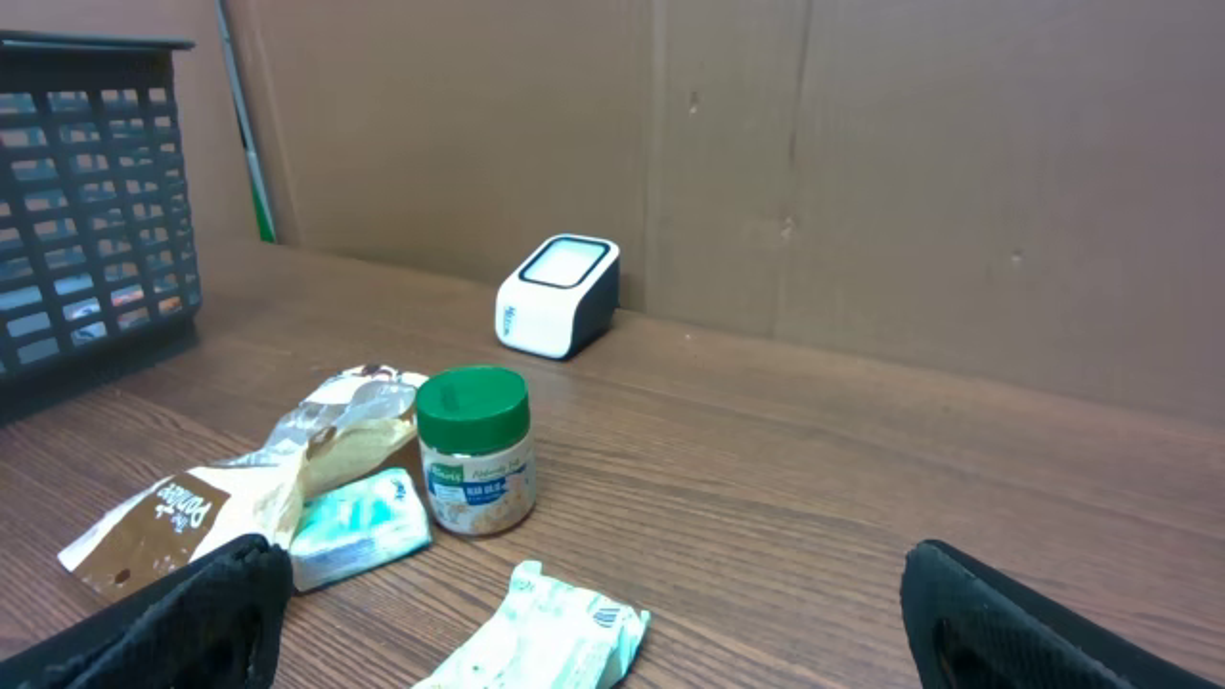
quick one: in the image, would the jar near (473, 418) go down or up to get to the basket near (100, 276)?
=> up
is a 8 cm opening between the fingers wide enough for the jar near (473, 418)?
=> yes
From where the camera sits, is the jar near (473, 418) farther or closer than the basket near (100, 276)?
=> closer
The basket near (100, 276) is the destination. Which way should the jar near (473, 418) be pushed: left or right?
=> left
